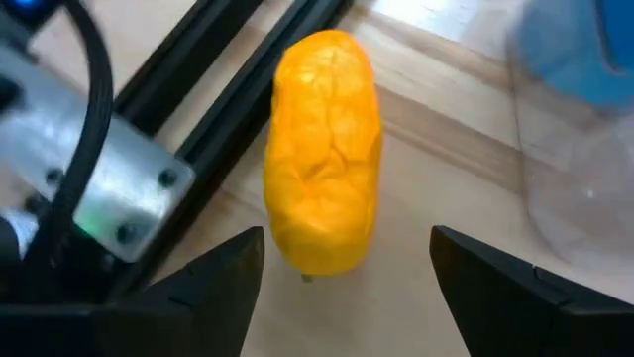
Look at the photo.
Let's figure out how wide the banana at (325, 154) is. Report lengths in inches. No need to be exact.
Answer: 2
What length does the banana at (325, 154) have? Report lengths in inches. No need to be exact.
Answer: 4
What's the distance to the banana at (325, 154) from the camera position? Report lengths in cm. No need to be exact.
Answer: 12
